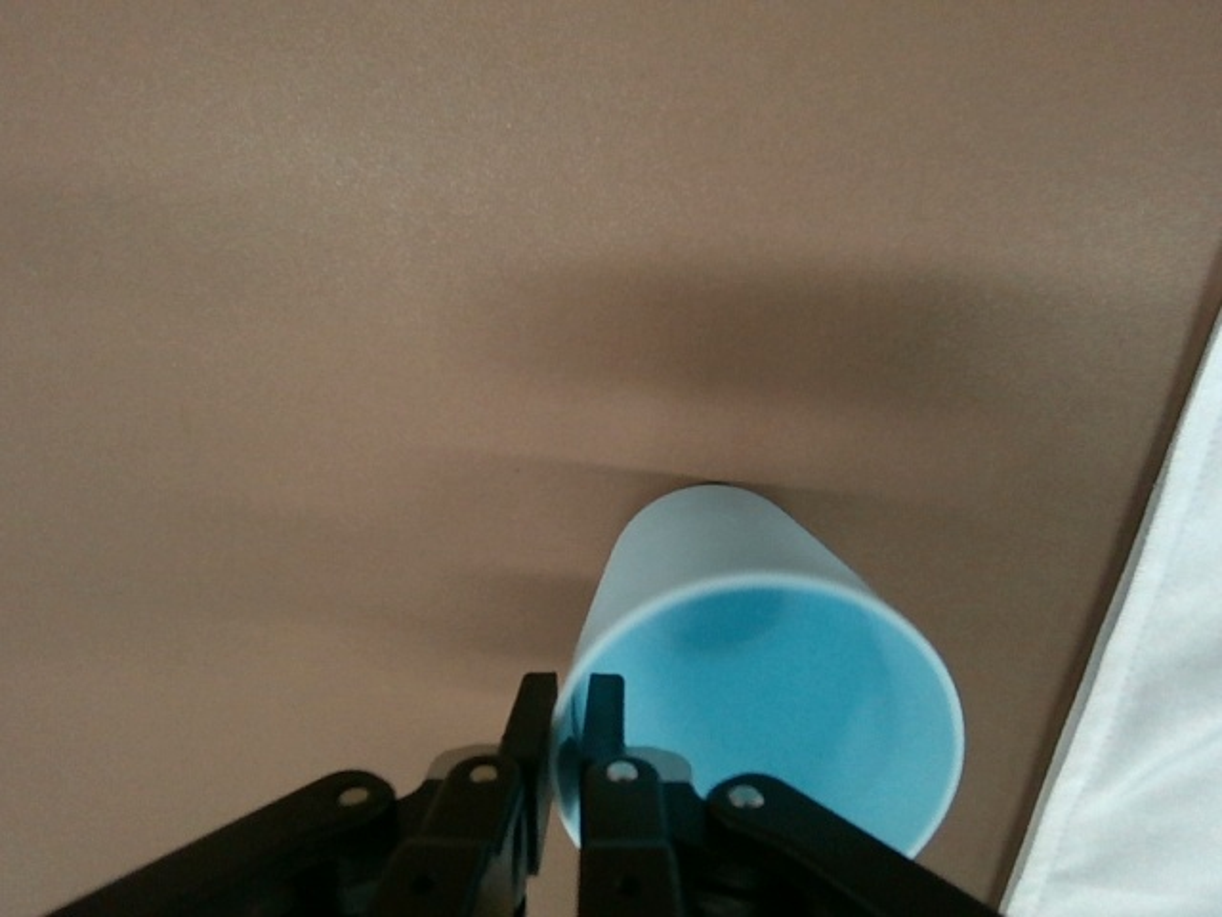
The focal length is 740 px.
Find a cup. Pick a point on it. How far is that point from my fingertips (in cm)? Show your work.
Where the fingertips would meet: pixel (570, 746), depth ≈ 16.4 cm
Cup: pixel (760, 660), depth ≈ 21.7 cm
Forward = object depth − fingertip depth = 21.7 − 16.4 = 5.3 cm
Right of the fingertips ≈ 5.3 cm
Down from the fingertips ≈ -0.6 cm
Distance = √(forward² + right² + down²) = √(5.3² + 5.3² + (-0.6)²) = 7.5 cm
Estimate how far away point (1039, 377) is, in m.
0.20
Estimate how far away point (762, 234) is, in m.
0.19
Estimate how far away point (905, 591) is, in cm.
21.5
